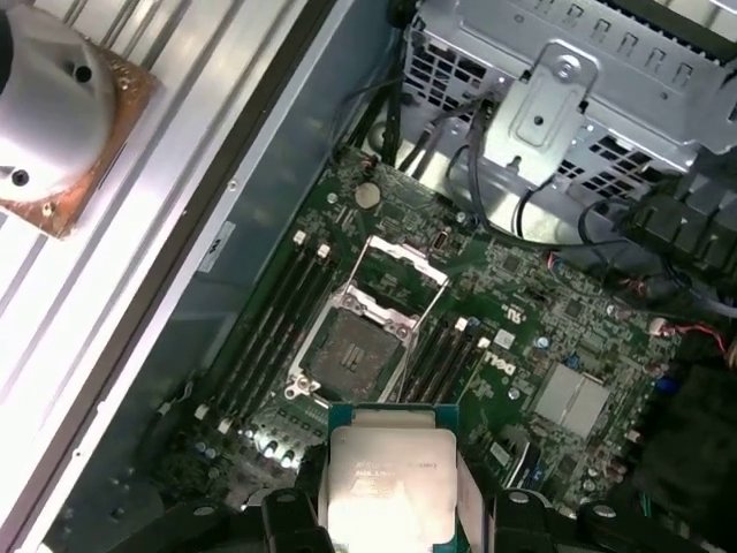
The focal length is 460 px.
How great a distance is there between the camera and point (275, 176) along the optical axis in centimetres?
25.5

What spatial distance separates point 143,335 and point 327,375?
0.549ft

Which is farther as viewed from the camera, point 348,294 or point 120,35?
point 120,35

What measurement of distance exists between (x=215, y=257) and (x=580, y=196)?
0.29 m

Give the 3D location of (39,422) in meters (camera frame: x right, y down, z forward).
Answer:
(-0.268, 0.116, 0.371)

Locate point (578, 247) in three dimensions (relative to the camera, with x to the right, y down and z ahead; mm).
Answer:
(158, -25, 338)

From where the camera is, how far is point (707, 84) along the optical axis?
27.4 cm

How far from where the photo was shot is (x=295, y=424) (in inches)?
13.52

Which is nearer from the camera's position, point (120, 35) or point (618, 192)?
point (618, 192)

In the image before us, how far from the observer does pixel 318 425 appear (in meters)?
0.35

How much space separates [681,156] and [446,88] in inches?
6.29

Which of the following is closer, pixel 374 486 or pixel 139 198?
pixel 374 486

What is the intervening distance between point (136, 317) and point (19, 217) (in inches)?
10.22

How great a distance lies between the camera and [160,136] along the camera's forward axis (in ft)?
1.25

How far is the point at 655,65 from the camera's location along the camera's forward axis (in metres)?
0.28

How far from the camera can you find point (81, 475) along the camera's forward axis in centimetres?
20.4

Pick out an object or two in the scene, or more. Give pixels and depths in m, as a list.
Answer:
- socket [358, 347]: 0.348 m
- cpu [386, 475]: 0.151 m

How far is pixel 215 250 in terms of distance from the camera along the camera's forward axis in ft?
0.81
